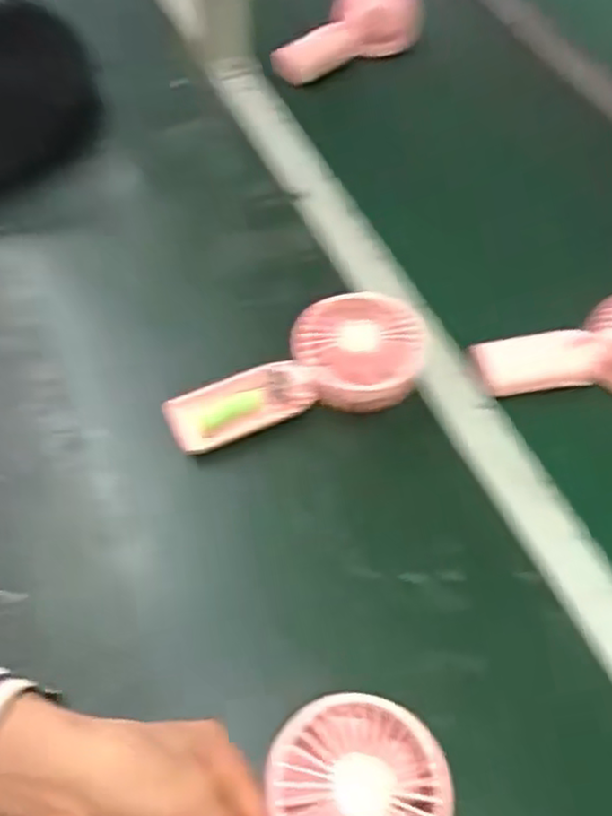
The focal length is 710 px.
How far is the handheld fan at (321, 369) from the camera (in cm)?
51.3
